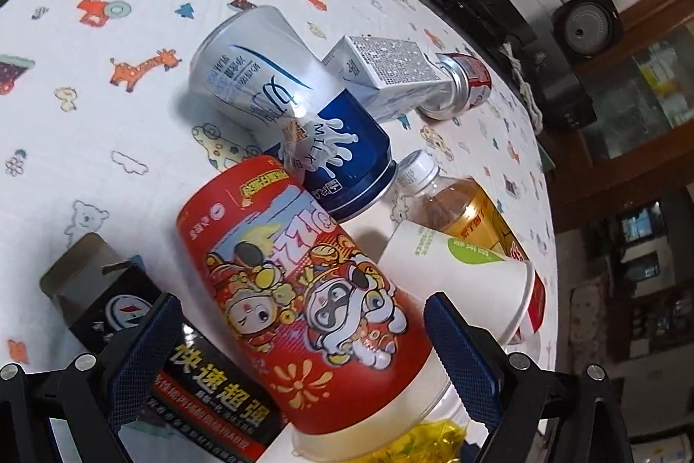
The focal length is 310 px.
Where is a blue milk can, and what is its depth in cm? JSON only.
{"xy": [342, 155], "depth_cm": 13.3}
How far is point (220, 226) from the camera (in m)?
0.110
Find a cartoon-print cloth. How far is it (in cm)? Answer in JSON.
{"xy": [48, 94], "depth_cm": 12.8}
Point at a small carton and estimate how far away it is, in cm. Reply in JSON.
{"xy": [383, 69], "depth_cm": 16.8}
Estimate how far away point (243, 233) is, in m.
0.108
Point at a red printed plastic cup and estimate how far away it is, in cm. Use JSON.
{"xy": [302, 302], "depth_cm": 10.1}
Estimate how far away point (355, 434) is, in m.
0.090
